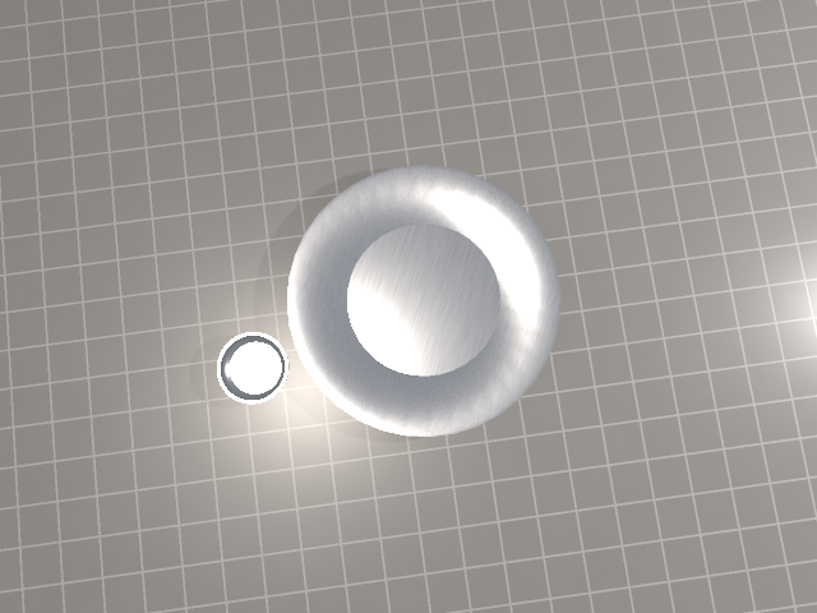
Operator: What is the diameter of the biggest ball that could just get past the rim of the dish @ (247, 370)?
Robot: ~0.051 meters
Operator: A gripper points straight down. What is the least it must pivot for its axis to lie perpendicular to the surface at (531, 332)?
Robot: ~9°
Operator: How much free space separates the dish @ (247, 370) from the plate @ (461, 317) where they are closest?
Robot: ~0.009 meters
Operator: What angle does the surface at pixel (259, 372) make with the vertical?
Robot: ~90°
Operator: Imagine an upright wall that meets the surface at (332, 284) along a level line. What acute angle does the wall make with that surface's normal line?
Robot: ~19°
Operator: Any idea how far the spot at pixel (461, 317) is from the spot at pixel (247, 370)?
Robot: ~0.176 meters
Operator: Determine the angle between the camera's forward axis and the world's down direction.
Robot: ~7°
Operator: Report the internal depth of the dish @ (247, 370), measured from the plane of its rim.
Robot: ~0.009 meters
